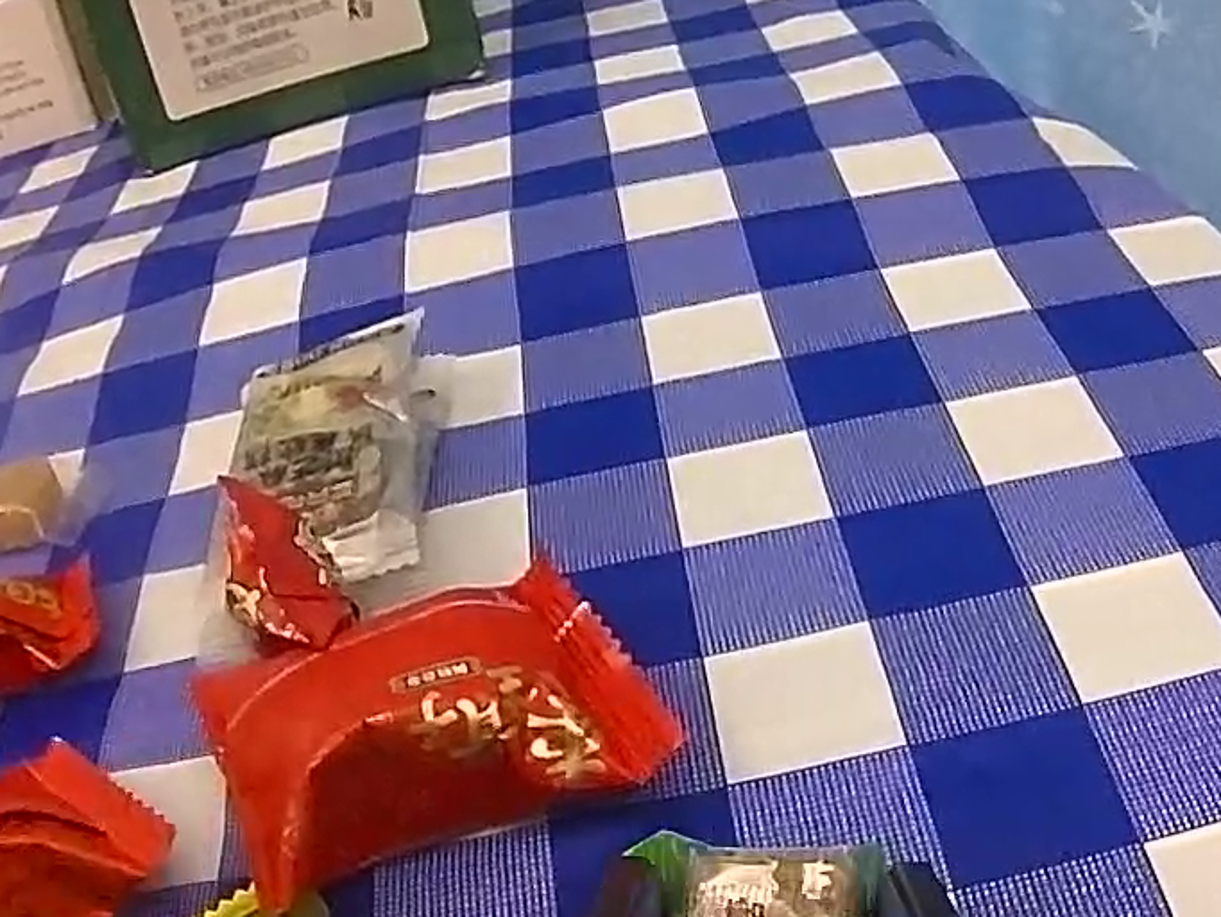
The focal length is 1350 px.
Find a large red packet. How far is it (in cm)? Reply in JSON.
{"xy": [459, 711], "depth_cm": 18.6}
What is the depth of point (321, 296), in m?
0.323
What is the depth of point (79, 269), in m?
0.359
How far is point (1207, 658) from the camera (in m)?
0.207
